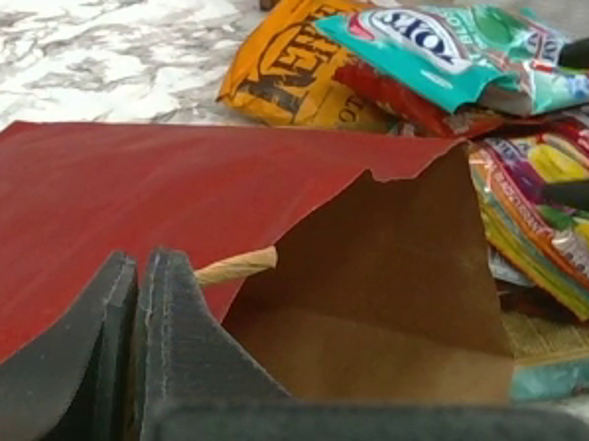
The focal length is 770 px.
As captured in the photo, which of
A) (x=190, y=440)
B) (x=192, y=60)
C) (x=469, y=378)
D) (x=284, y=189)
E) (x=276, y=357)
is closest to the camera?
(x=190, y=440)

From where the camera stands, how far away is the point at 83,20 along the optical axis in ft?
2.12

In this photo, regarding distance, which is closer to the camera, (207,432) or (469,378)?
(207,432)

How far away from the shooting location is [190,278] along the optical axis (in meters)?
0.12

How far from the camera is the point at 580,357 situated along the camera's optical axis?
487 mm

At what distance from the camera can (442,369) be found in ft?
1.19

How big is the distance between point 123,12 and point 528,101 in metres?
0.36

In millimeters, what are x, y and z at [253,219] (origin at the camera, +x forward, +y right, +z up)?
(242, -13, 0)

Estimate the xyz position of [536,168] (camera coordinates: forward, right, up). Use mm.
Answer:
(482, 142, 32)

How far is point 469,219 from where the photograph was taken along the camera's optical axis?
0.972 feet

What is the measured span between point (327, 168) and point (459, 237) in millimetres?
70

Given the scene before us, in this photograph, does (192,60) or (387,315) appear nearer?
(387,315)

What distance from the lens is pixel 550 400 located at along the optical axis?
0.48 meters

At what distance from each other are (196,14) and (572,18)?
14.51 inches

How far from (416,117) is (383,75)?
0.115 feet

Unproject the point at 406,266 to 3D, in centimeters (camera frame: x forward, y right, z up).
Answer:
(33.6, 4.6, -1.9)

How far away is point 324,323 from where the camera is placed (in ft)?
1.28

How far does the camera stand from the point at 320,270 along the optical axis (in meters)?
0.37

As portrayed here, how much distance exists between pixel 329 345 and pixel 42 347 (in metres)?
0.30

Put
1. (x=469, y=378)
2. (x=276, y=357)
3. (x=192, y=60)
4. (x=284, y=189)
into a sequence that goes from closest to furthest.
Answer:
1. (x=284, y=189)
2. (x=469, y=378)
3. (x=276, y=357)
4. (x=192, y=60)

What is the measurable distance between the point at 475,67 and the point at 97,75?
0.29 m

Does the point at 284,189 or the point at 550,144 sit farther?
the point at 550,144

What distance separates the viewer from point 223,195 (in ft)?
0.85
